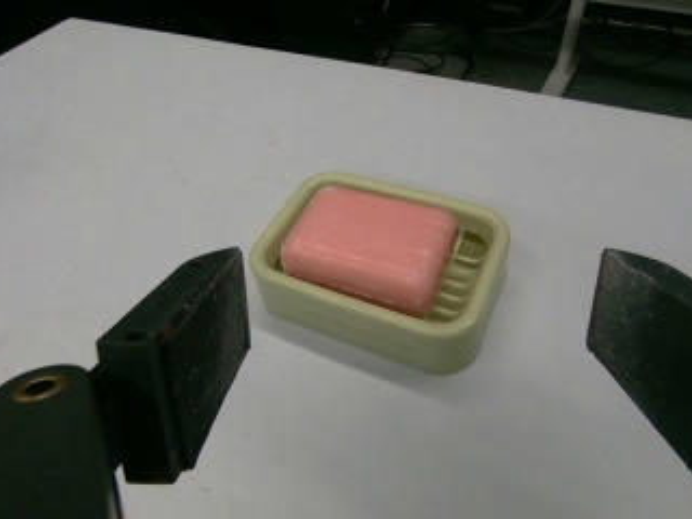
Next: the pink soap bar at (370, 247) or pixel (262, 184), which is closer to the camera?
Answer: pink soap bar at (370, 247)
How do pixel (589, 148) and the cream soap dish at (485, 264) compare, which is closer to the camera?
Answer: cream soap dish at (485, 264)
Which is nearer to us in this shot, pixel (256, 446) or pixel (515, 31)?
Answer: pixel (256, 446)
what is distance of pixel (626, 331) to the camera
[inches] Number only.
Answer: 3.3
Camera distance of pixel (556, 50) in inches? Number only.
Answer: 64.3
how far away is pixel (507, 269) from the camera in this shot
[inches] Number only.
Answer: 10.1
